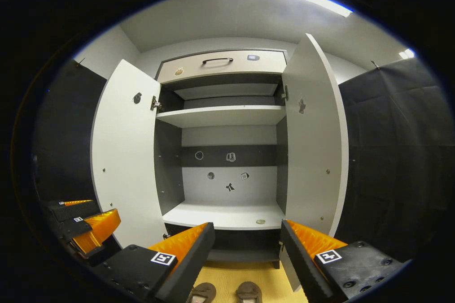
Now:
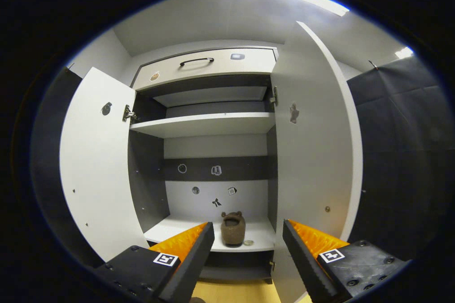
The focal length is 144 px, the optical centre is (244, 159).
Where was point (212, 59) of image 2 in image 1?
[231, 59]
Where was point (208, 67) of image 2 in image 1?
[228, 66]
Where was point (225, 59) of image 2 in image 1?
[243, 59]
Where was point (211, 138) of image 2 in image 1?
[226, 128]
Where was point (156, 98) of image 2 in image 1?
[177, 92]
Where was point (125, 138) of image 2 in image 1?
[152, 125]
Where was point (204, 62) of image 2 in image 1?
[225, 62]
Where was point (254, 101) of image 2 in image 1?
[265, 96]
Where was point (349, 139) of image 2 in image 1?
[337, 122]
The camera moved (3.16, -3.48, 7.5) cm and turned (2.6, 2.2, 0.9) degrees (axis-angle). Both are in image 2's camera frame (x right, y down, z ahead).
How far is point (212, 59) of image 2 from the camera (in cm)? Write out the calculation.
In image 1: (231, 59)
Lens distortion: too large to triangulate
Estimated depth: about 34.1 cm
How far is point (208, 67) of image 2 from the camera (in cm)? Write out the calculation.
In image 1: (228, 66)
Lens distortion: too large to triangulate
Estimated depth: about 34.8 cm
